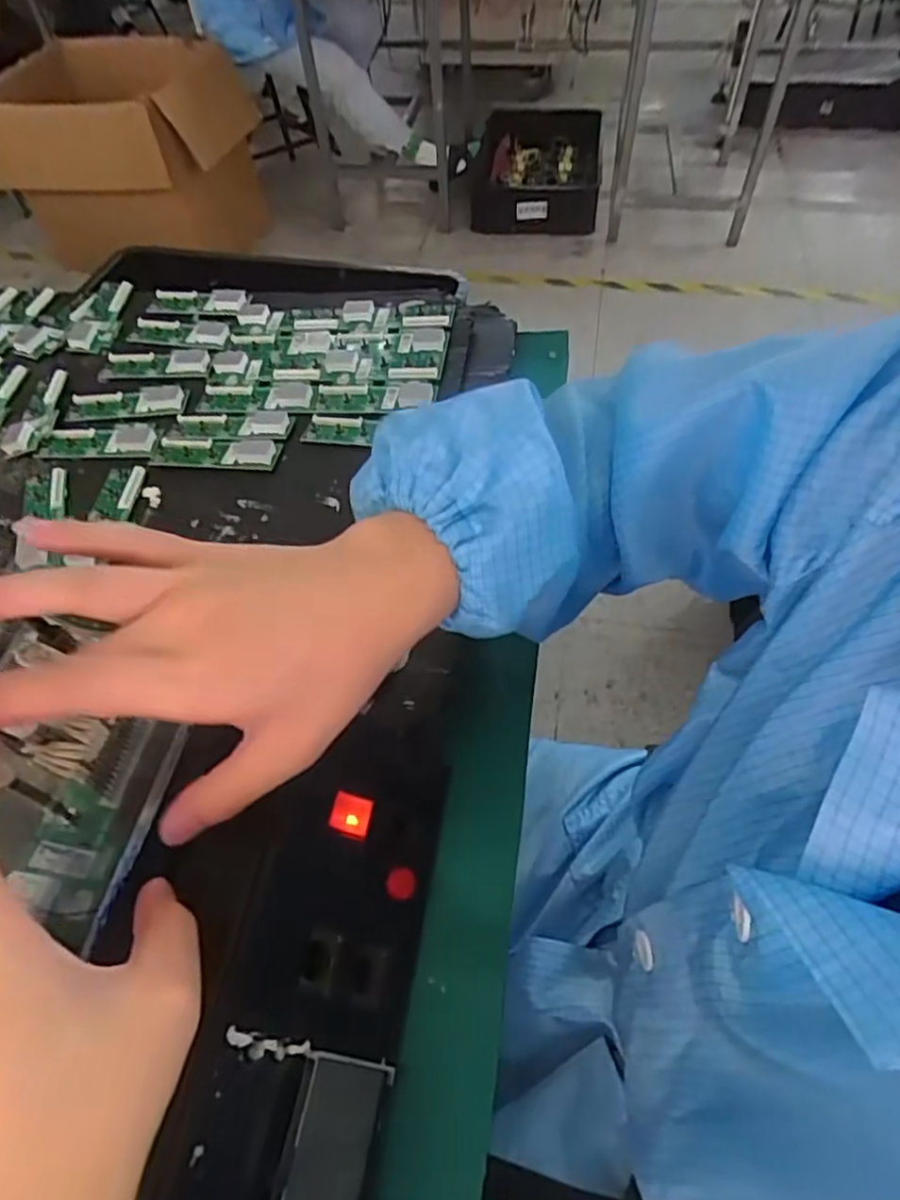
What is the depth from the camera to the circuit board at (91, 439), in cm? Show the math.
Edge pixels: (43, 442), (157, 442)
Actual span across the view ≈ 9.2 cm
Apparent span = 157 - 43 = 114 px
Focal length ≈ 670 px
Depth = focal length * actual span / apparent span = 670 * 9.2 / 114 = 54.1 cm
